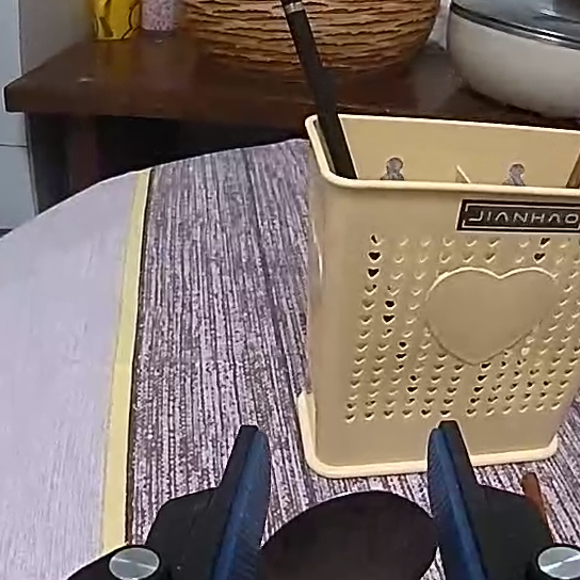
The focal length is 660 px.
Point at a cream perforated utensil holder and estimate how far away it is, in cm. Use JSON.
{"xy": [462, 284], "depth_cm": 24.9}
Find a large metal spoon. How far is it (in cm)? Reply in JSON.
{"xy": [338, 563], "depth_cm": 11.1}
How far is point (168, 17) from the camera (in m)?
1.033
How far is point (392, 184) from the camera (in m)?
0.220
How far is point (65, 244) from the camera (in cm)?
43.7
